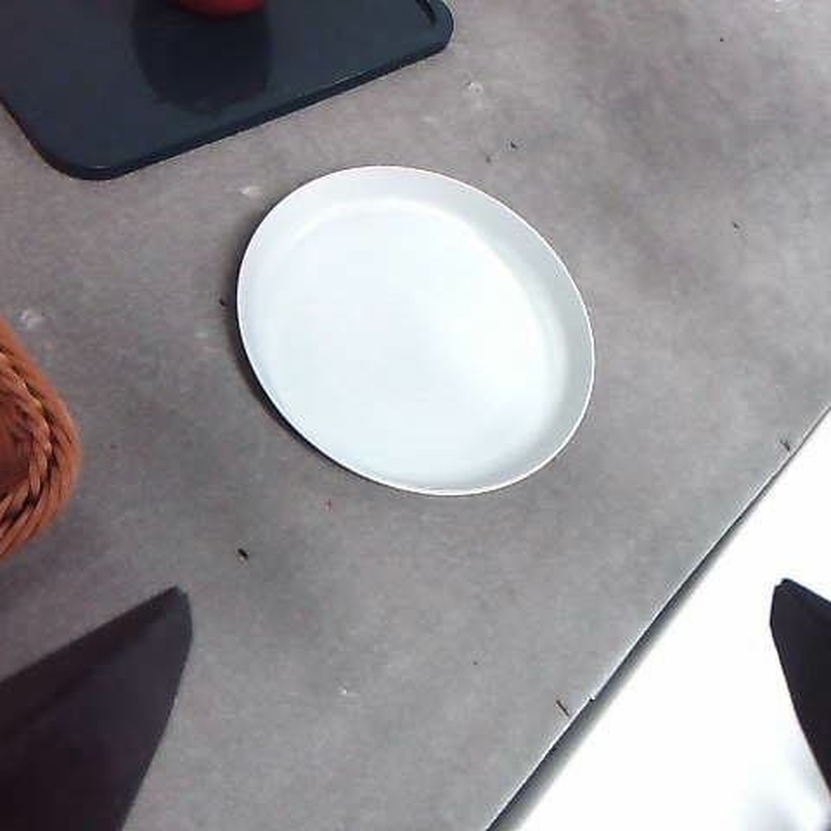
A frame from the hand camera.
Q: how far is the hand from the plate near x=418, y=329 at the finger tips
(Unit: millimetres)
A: 299 millimetres
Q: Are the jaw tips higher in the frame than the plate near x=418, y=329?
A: no
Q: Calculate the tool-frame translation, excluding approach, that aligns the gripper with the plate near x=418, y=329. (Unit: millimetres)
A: left by 36 millimetres, down by 30 millimetres
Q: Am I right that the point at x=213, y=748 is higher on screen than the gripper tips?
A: no
